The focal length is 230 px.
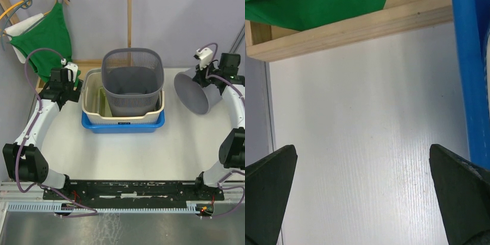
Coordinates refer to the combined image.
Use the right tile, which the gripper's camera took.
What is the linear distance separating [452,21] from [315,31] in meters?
0.190

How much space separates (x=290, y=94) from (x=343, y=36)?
14.7 cm

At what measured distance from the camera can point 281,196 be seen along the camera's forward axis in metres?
0.122

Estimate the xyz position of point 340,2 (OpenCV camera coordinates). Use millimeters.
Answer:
(-41, -182, 346)

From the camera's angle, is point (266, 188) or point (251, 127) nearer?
point (266, 188)

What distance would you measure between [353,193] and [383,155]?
8.1cm

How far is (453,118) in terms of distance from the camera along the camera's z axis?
1.042 ft

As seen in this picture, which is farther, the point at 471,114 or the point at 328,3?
the point at 328,3

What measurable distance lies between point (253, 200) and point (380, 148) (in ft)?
0.890

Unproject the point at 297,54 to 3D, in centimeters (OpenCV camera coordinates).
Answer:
(-11.8, -11.4, 38.9)

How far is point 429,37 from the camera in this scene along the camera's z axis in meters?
0.323

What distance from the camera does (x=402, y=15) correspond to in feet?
0.933

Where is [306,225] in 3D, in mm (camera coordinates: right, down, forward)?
(-107, 181, 407)

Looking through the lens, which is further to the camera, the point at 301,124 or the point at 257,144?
the point at 257,144

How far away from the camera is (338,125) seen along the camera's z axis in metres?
0.377

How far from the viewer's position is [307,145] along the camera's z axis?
399 mm

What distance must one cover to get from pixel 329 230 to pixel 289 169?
0.299 metres

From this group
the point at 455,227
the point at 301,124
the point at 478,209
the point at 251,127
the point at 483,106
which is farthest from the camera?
the point at 251,127

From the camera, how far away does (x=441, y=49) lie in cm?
31.9

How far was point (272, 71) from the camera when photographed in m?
0.414

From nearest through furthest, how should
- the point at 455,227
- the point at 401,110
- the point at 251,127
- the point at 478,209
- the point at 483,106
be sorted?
the point at 478,209, the point at 455,227, the point at 483,106, the point at 401,110, the point at 251,127

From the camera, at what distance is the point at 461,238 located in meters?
0.102

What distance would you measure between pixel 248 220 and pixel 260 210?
0.034ft
